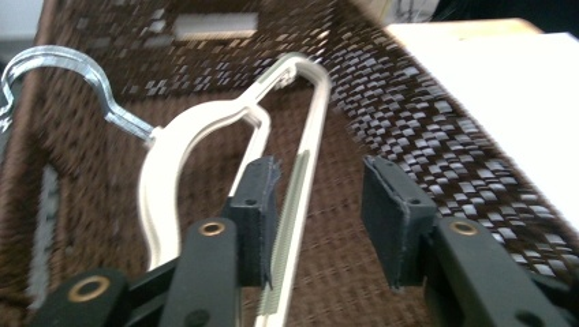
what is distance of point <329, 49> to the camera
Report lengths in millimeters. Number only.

348

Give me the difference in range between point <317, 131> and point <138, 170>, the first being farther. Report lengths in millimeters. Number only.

48

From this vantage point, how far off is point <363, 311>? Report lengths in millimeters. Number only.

223

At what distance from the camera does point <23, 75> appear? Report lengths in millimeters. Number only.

170

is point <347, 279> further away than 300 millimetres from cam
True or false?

false

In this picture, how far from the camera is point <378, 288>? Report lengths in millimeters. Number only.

236

